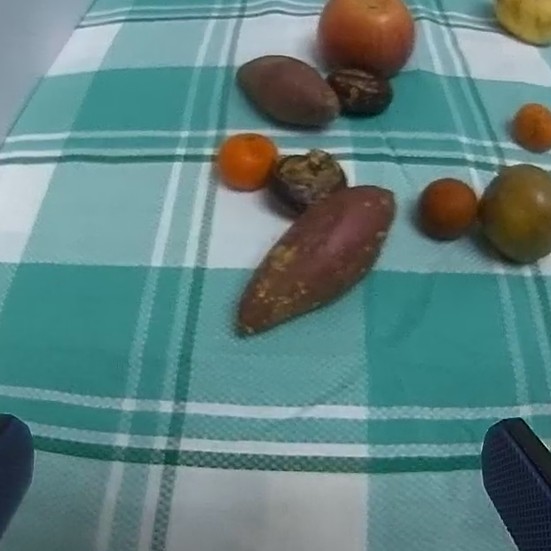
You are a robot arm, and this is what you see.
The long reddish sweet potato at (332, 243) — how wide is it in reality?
1.4 in
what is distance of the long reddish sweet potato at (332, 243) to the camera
9.2 in
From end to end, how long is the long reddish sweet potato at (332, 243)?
3.7 in
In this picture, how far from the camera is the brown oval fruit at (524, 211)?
9.2 in
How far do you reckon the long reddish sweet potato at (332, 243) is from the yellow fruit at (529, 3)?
12.0 in
